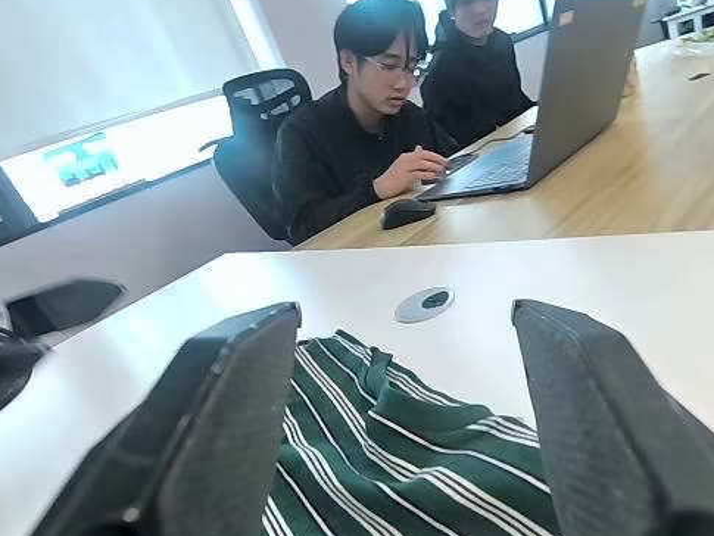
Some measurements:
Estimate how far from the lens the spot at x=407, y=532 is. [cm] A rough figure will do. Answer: 20 centimetres
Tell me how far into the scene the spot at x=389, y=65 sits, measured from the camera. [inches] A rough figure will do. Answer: 45 inches
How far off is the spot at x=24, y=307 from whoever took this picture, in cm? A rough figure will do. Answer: 28 centimetres
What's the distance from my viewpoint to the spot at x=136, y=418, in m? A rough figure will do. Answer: 0.06 metres
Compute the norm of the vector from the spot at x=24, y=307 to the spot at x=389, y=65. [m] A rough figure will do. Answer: 1.05 metres
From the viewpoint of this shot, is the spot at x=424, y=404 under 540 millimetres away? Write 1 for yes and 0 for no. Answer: 1
